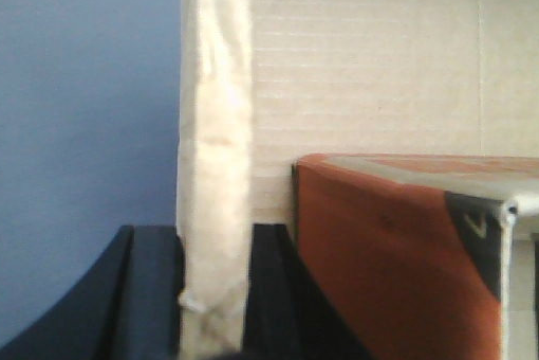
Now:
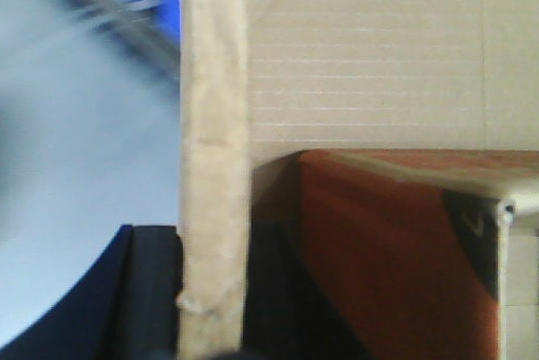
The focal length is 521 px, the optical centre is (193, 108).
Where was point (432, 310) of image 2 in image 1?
[434, 312]
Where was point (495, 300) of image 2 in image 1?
[498, 300]
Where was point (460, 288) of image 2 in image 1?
[462, 290]
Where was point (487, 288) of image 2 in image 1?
[490, 289]
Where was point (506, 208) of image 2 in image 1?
[510, 209]
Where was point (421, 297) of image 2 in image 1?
[423, 298]
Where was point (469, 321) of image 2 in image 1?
[471, 323]
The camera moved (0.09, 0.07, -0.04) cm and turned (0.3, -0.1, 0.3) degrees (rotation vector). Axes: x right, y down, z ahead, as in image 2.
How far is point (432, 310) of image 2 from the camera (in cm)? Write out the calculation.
In image 1: (434, 312)
Lens distortion: small
With the camera's turn undone = (434, 312) rotated by (-0.3, 0.1, -0.3) degrees = (437, 314)
Shift in x = 437 - 432 = 5 px, too small to triangulate
Estimated depth ~ 13.1 cm
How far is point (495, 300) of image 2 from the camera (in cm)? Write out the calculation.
In image 1: (498, 300)
Lens distortion: small
With the camera's turn undone = (498, 300) rotated by (-0.3, 0.1, -0.3) degrees = (501, 302)
Shift in x = 501 - 495 = 6 px, too small to triangulate
Estimated depth ~ 11.6 cm
